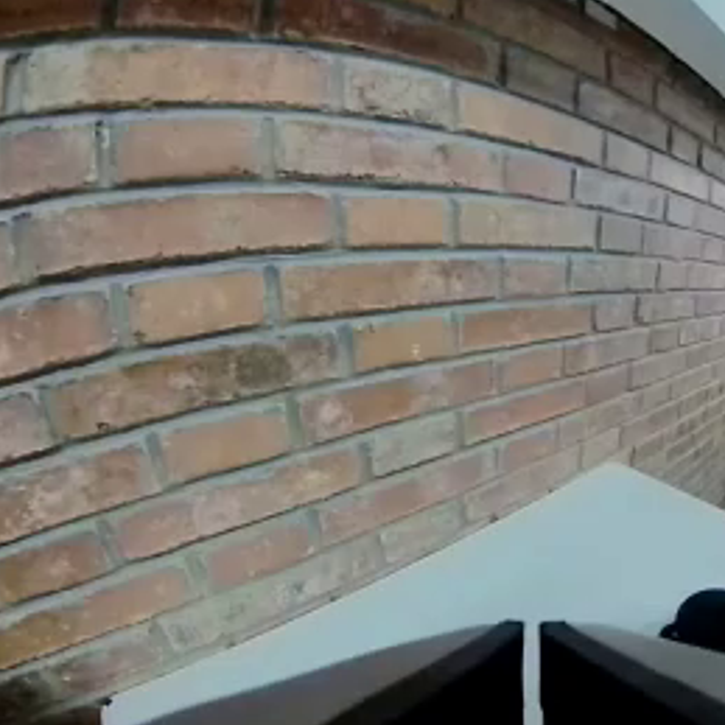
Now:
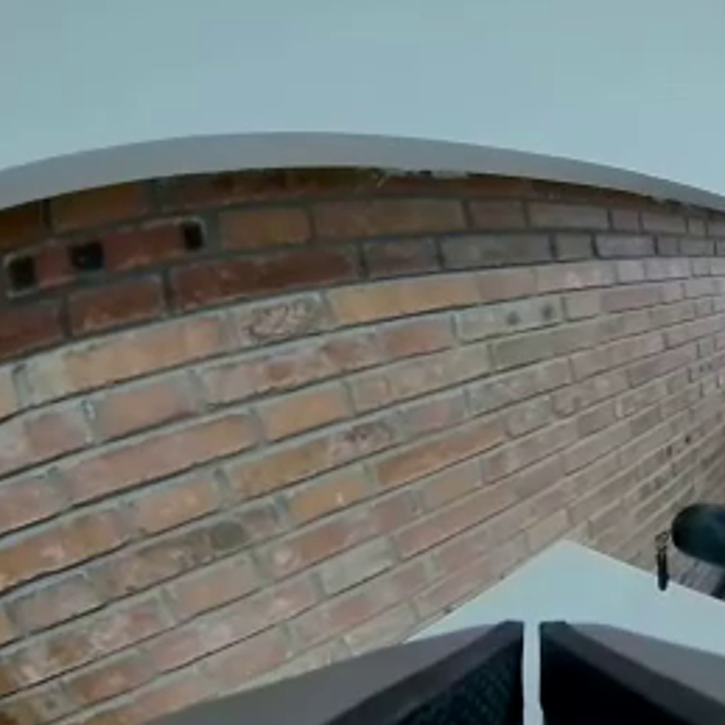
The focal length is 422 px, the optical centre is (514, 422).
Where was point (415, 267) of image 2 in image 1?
[551, 97]
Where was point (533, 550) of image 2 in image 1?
[584, 465]
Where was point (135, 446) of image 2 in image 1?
[159, 203]
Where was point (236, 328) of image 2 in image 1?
[343, 84]
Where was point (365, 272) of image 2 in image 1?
[502, 79]
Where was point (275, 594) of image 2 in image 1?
[309, 464]
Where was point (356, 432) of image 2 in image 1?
[453, 268]
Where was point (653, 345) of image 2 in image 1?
[719, 280]
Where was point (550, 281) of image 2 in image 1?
[660, 173]
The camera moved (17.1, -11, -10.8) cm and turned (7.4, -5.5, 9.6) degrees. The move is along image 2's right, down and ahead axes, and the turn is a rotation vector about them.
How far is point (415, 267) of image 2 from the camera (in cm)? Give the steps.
Match in image 1: (551, 97)
Lens distortion: too large to triangulate
Depth ≈ 58.3 cm
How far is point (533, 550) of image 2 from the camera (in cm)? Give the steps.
Match in image 1: (584, 465)
Lens distortion: small
Corrected for the turn = (584, 465) rotated by (-7.4, 5.5, -9.6) degrees = (639, 506)
Shift in x = 639 − 533 = 106 px
Pixels from centre = 639 − 514 = 125 px
Depth = (focal length × move right − pixels from centre × move ahead) / shift = (422 × 17.1 − 125 × (-10.8)) / 106 = (7216.2 − (-1350)) / 106 = 8566.2 / 106 = 80.8 cm
